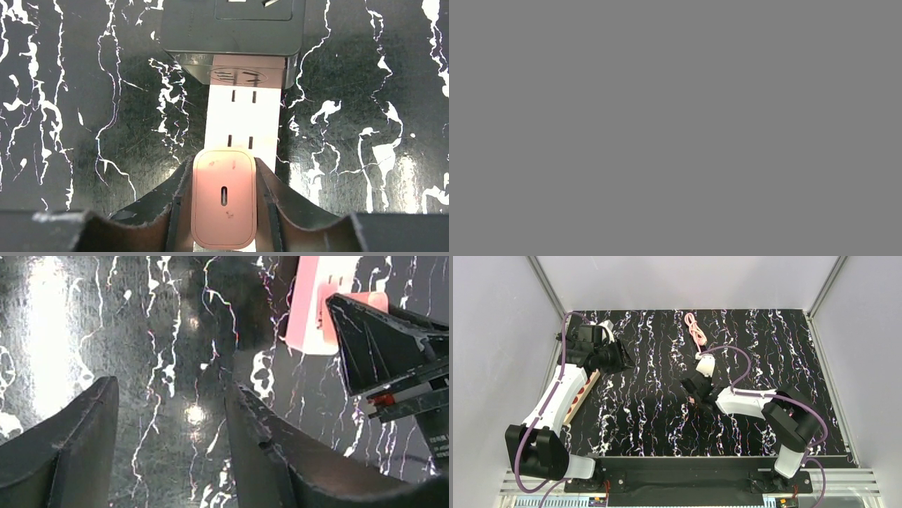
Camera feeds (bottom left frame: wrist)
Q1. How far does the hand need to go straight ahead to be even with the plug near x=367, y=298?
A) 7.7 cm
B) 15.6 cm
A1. B

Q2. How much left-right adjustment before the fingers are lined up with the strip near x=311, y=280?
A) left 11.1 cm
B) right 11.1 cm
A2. B

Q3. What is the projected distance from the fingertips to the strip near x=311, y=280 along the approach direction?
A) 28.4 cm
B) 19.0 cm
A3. B

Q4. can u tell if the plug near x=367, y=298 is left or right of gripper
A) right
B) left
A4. A

